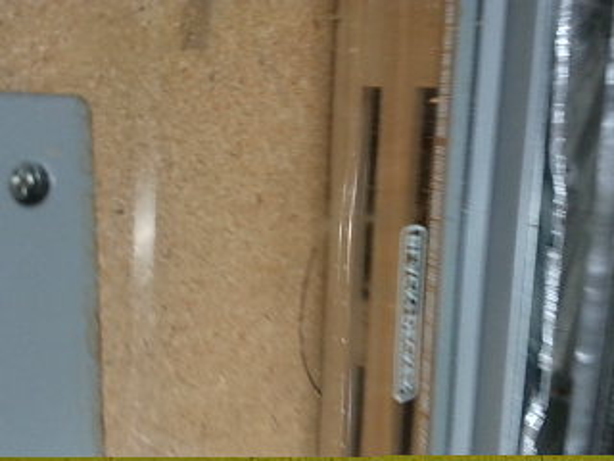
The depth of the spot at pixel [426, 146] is 23 cm.
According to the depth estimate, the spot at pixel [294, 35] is 23 cm from the camera.
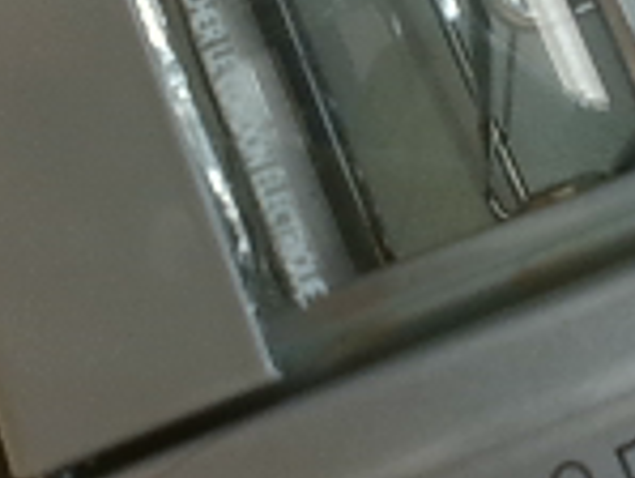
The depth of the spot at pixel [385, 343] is 11 cm.
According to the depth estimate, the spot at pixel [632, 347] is 11 cm from the camera.
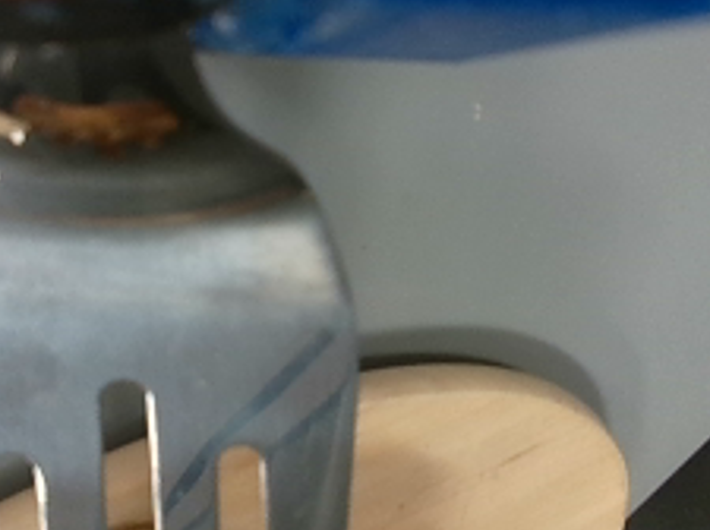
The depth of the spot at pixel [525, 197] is 18 cm.
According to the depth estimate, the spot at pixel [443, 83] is 16 cm from the camera.
